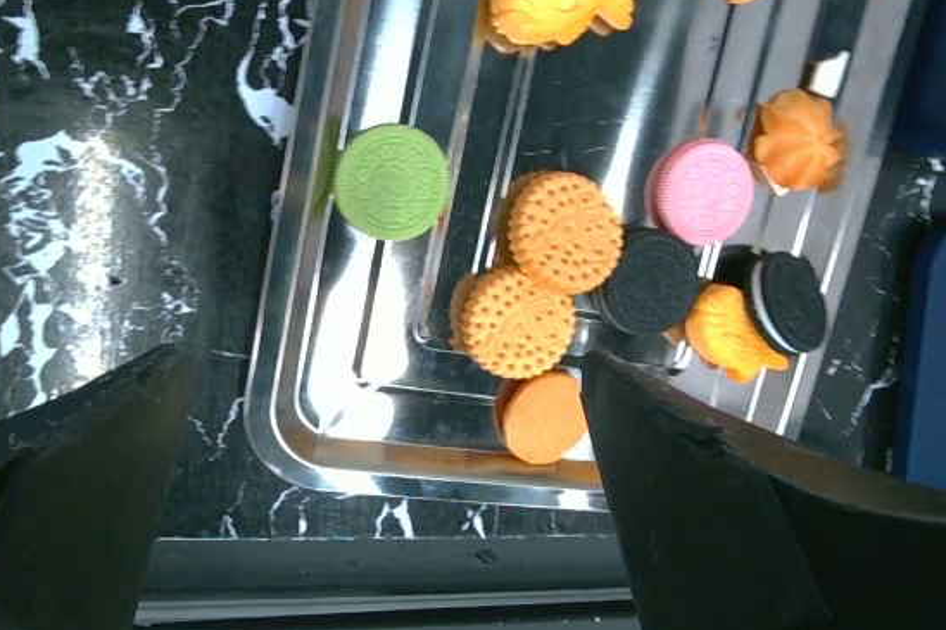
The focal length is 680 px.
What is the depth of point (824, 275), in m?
0.31
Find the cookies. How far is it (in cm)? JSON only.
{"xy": [565, 230], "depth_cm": 26.4}
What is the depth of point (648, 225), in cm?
29.1
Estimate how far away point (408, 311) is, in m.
0.28
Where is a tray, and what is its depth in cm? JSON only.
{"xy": [289, 304], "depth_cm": 25.9}
